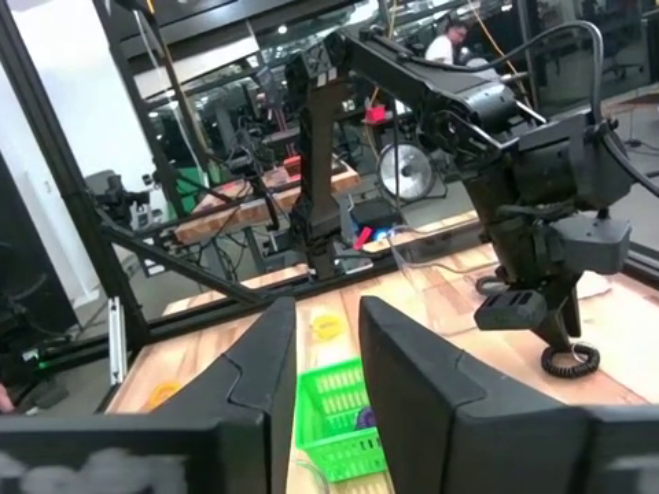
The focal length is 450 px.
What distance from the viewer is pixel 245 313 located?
0.787 m

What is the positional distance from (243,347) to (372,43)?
497 mm

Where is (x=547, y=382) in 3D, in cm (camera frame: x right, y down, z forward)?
(20.8, 13.0, 44.6)

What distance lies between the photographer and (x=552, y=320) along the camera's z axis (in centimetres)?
45.3

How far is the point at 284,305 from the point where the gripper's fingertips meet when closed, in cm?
1.8

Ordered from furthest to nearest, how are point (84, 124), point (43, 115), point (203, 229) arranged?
1. point (84, 124)
2. point (203, 229)
3. point (43, 115)

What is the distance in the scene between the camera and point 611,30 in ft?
14.923

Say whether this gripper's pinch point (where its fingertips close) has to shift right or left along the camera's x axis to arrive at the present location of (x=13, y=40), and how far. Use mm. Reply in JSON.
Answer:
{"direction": "left", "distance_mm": 478}

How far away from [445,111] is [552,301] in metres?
0.205

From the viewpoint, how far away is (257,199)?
71.36 inches

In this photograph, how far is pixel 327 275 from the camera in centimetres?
78.8

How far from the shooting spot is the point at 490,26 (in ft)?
14.130

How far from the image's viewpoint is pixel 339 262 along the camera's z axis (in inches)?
32.18

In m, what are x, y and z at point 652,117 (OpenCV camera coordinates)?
(2.832, -1.141, 4.128)

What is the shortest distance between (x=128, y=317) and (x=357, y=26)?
59.7 centimetres

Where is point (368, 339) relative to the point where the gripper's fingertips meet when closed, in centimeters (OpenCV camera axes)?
(0.7, 0.2, -1.2)

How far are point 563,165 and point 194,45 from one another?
4.891m

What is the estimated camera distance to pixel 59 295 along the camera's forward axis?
322.3cm

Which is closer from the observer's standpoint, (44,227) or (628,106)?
(44,227)

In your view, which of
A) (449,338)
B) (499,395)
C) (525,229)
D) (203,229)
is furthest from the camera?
(203,229)

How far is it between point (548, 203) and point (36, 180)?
380.0 centimetres

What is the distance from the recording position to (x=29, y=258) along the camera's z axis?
3.106m

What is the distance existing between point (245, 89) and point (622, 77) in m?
3.823

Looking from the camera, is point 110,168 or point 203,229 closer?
point 203,229

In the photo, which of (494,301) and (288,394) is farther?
(494,301)

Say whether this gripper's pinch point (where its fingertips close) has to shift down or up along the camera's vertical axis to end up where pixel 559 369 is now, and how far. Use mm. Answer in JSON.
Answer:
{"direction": "down", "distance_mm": 101}

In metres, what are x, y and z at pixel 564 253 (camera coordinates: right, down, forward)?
(0.212, 0.005, 0.421)
